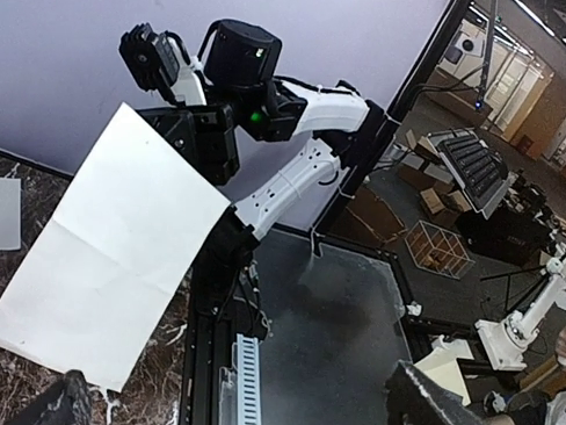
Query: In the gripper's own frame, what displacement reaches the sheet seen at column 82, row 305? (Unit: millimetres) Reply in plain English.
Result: It's 105 mm to the left, 93 mm down and 132 mm forward in the gripper's frame.
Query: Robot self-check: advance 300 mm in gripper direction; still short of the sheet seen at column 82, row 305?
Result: No.
